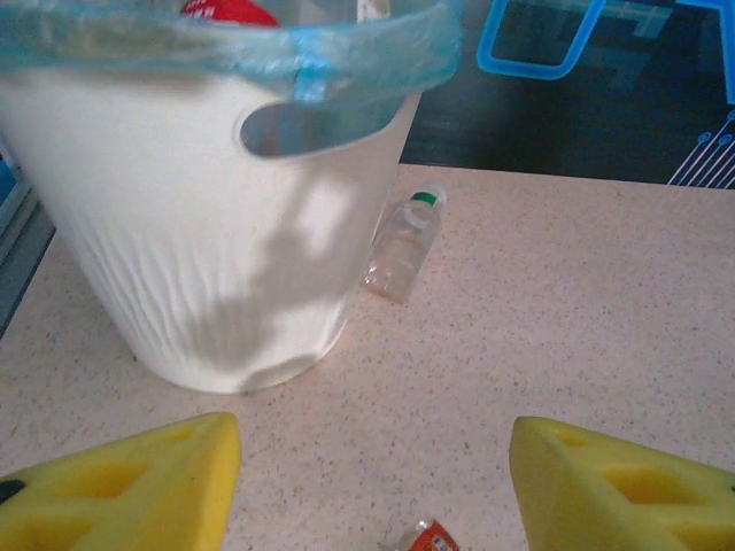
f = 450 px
Point (608,189) is at a depth of 26.8 in.
The range from the camera to point (528,57) is 21.5 in.
Relative to the camera, point (488,334) sits at a depth of 18.1 in.
From the lens, point (392,284) is about 18.1 in away.
Seen from the camera, point (598,216) lies at a depth of 24.9 in.
From the camera, point (378,522) is more distant than point (434,527) by 1.7 in.
